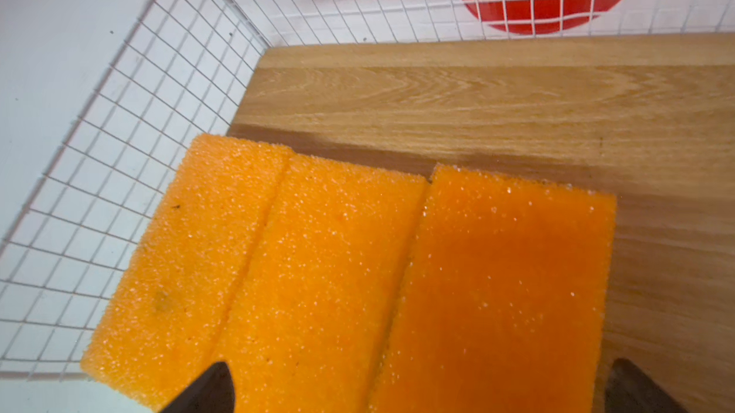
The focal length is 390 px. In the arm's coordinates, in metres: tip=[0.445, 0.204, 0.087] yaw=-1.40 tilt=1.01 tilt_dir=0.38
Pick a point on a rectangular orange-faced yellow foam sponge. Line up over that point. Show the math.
Rectangular orange-faced yellow foam sponge: at (480, 404)
Spot straight below the gripper: (449, 384)
Offset right in the picture ≈ 0.009 m
Offset up in the picture ≈ -0.006 m
Picture right, in the arm's axes = (cos(yaw), sin(yaw)) = (cos(-1.40), sin(-1.40)) = (0.170, -0.985)
Picture up, in the arm's axes = (-sin(yaw), cos(yaw)) = (0.985, 0.170)
Move = offset right × picture right + offset up × picture up = 0.009 × (0.170, -0.985) + (-0.006) × (0.985, 0.170) = (-0.004, -0.010) m
Goal = tip + move = (0.445, 0.204) + (-0.004, -0.010) = (0.441, 0.194) m
Distance to move = √((-0.004)² + (-0.010)²) = 0.011 m
Already lined up (within 0.02 m)? 0.011 < 0.02, so yes
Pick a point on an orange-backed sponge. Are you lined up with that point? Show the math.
Orange-backed sponge: at (301, 341)
Spot straight below the gripper: (449, 384)
Offset right in the picture ≈ -0.057 m
Offset up in the picture ≈ 0.014 m
Picture right, in the arm's axes = (cos(yaw), sin(yaw)) = (cos(-1.40), sin(-1.40)) = (0.170, -0.985)
Picture up, in the arm's axes = (-sin(yaw), cos(yaw)) = (0.985, 0.170)
Move = offset right × picture right + offset up × picture up = -0.057 × (0.170, -0.985) + 0.014 × (0.985, 0.170) = (0.004, 0.059) m
Goal = tip + move = (0.445, 0.204) + (0.004, 0.059) = (0.449, 0.263) m
Distance to move = √(0.004² + 0.059²) = 0.059 m
Lined up (within 0.02 m)? 0.059 ≥ 0.02, so no
